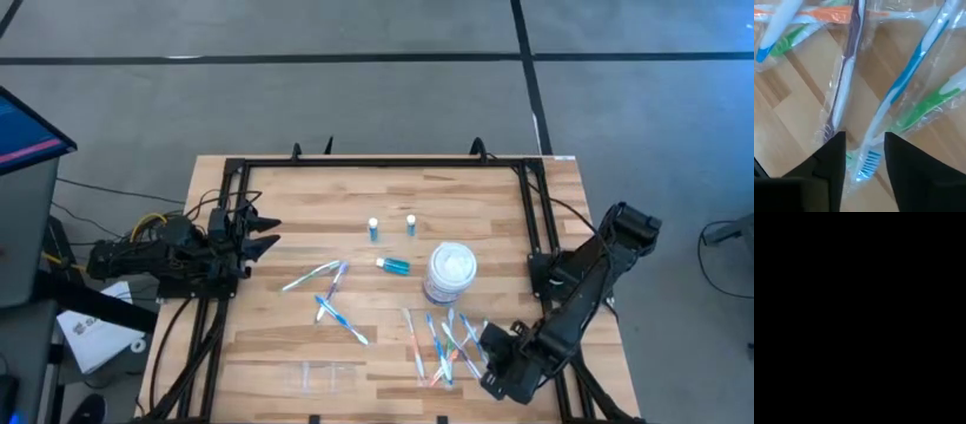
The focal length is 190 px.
<question>How far apart sideways are the gripper tips and the wrapped toothbrush at pixel [897, 109], and in what direction? Answer in millimeters.</question>
<answer>30 to the right</answer>
<question>Along the approach direction, how far must the gripper still advance to reach the wrapped toothbrush at pixel [897, 109]? Answer in millimeters. Number only.</question>
<answer>48</answer>
